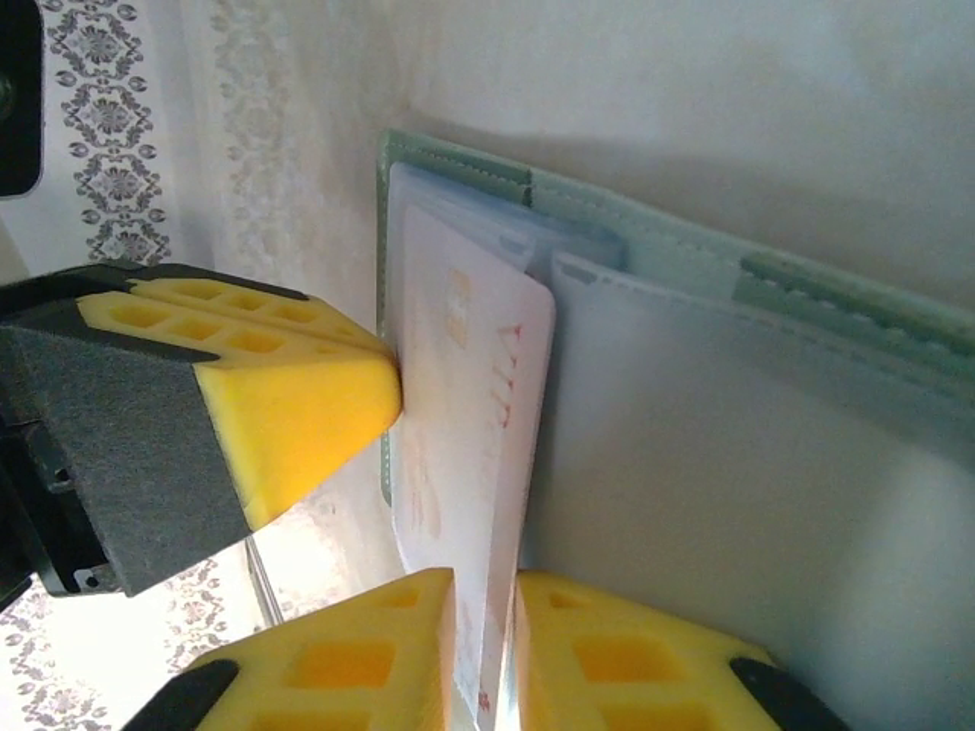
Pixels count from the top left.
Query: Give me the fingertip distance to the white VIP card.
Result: 1.7 inches
